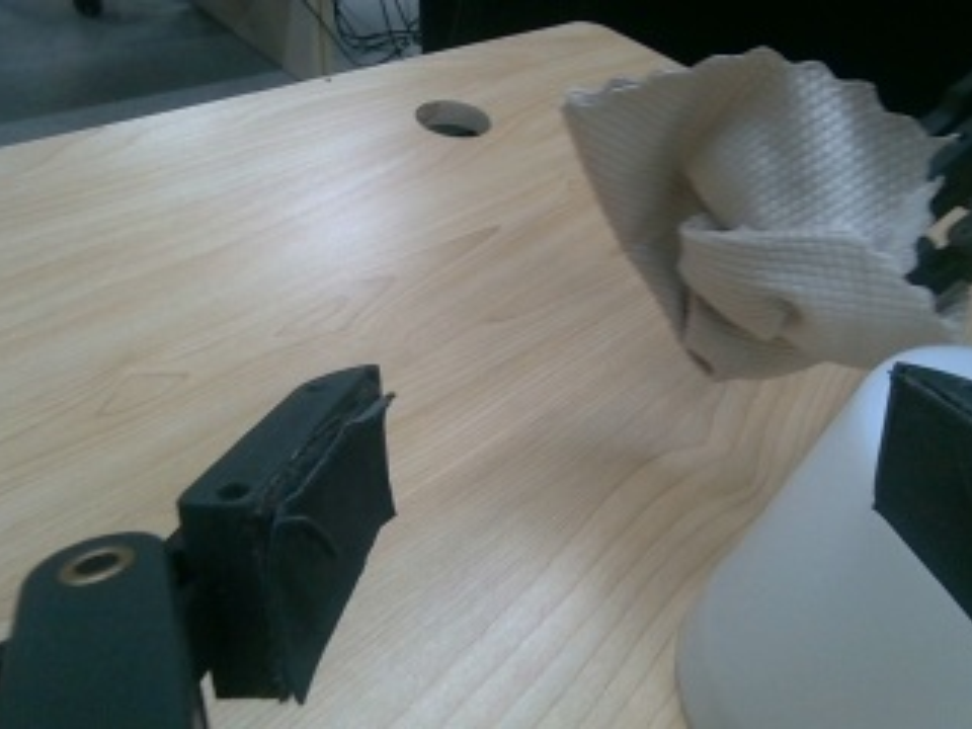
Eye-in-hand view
What's the grasp width for the beige quilted cloth located at [757, 168] (centimetres)? Number only.
Answer:
9.7
